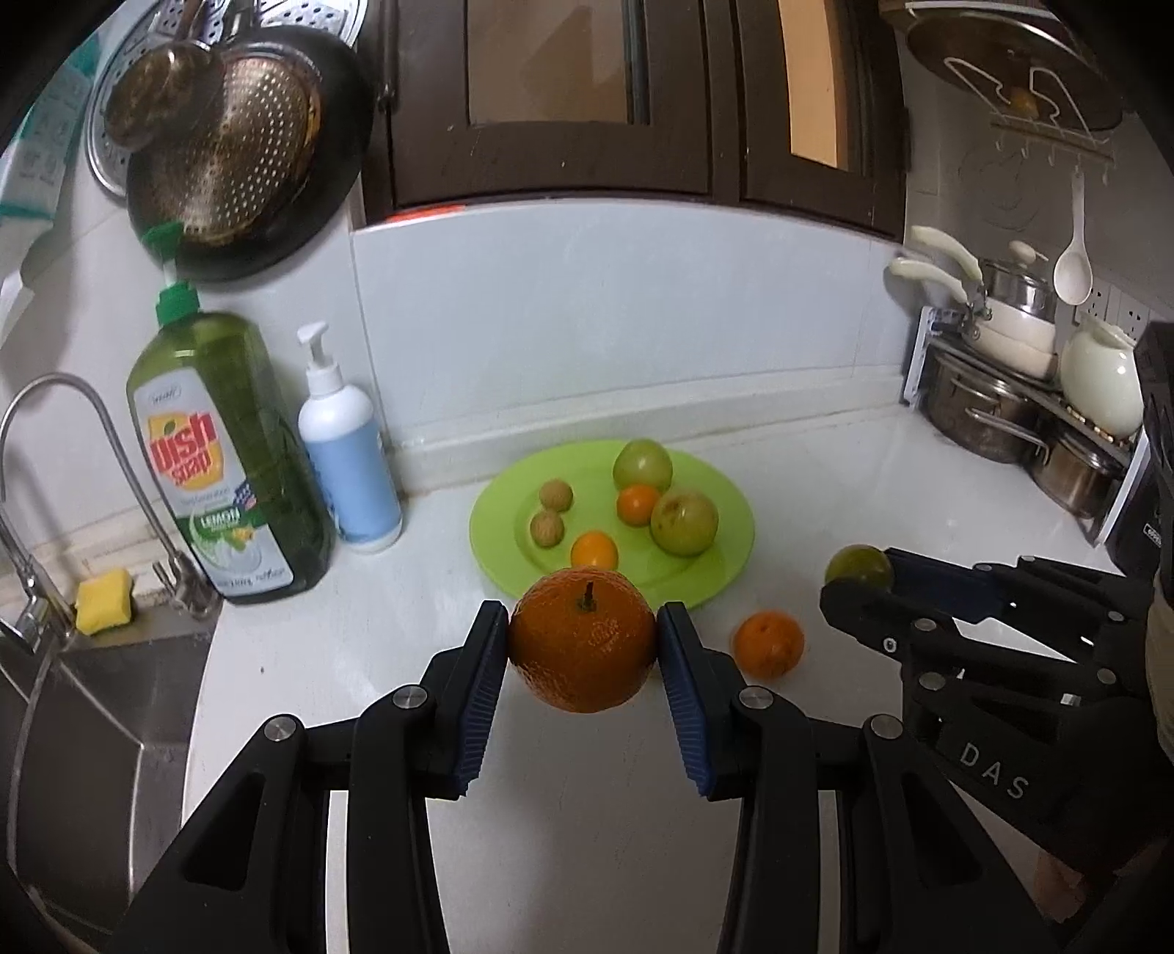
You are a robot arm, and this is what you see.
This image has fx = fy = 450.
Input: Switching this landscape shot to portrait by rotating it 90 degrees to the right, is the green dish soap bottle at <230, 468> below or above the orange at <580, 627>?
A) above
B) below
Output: A
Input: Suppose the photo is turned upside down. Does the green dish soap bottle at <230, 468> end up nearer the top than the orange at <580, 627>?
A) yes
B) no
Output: B
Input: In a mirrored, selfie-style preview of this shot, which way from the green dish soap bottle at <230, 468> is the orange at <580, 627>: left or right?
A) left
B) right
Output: A
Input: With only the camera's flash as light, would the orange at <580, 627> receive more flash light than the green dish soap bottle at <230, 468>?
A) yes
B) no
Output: A
